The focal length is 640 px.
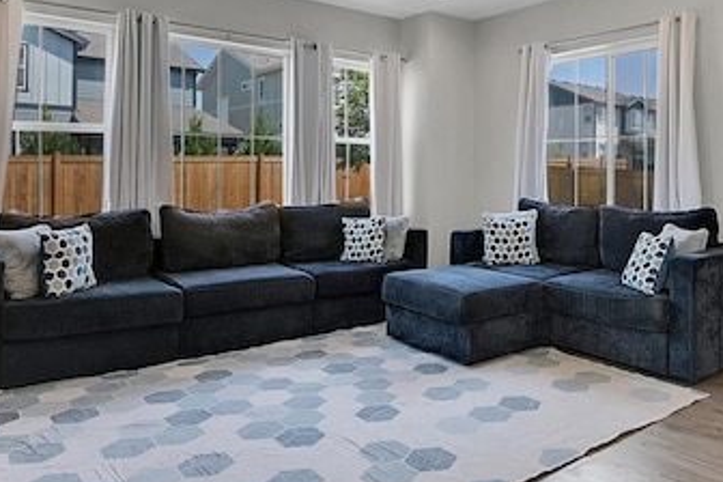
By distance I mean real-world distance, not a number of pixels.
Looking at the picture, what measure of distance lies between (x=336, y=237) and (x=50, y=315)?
2081 mm

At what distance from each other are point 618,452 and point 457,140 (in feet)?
12.4

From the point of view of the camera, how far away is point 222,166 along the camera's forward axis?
17.3 feet

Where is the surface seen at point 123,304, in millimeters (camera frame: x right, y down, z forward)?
(-1296, 330, 3886)

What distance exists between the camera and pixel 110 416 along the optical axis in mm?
3305

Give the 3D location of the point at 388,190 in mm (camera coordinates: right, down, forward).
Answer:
(270, -480, 5900)

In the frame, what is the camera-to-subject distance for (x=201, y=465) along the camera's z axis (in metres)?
2.74

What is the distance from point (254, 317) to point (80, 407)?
47.1 inches

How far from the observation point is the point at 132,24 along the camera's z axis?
4606 mm

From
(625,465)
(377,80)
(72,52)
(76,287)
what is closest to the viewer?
(625,465)

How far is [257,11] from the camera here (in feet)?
17.0

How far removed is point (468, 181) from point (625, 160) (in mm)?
1644

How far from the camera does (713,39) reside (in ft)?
13.0

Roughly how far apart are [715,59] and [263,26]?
3.47m

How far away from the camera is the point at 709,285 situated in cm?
343

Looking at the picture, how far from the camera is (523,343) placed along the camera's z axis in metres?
4.08

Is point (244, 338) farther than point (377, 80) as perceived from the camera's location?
No

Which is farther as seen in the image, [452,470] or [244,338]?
[244,338]

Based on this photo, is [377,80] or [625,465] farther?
[377,80]

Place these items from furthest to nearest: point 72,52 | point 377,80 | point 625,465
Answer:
point 377,80, point 72,52, point 625,465

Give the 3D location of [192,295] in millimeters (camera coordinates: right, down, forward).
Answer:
(-986, 308, 4119)

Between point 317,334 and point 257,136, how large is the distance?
5.84 feet

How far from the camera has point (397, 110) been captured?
5.87 m
